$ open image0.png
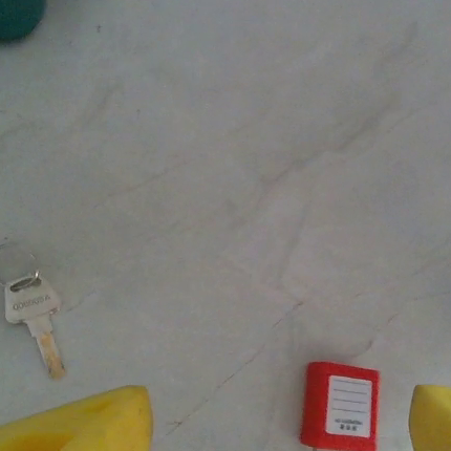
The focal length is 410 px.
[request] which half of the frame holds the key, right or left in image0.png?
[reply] Left
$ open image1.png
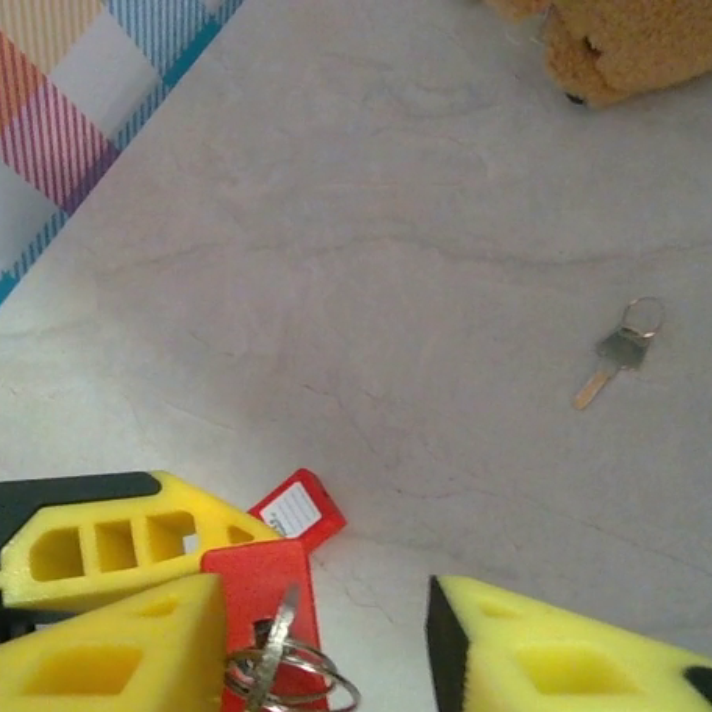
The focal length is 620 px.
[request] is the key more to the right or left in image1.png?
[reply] Right
